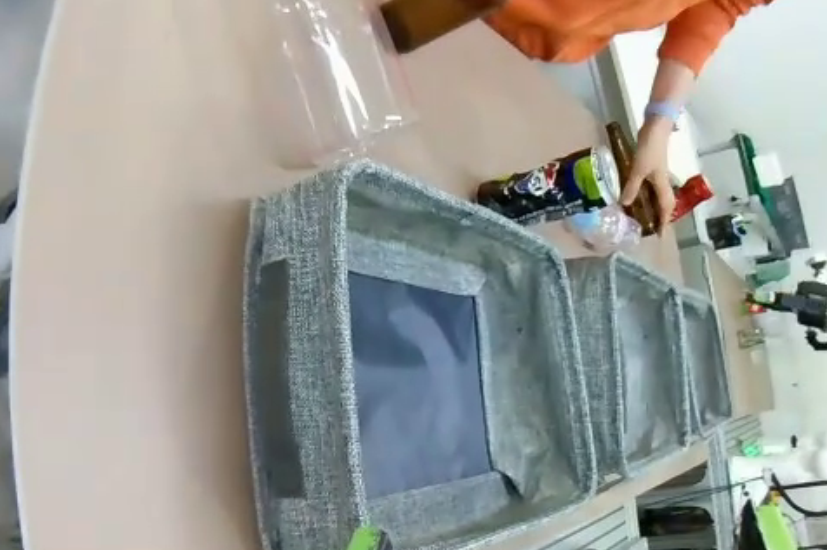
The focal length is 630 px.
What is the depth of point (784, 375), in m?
3.195
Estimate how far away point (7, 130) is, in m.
0.961
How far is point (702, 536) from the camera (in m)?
2.301
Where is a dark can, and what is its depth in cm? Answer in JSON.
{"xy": [579, 181], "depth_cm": 54.0}
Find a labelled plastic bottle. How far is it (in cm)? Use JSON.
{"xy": [605, 231], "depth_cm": 82.1}
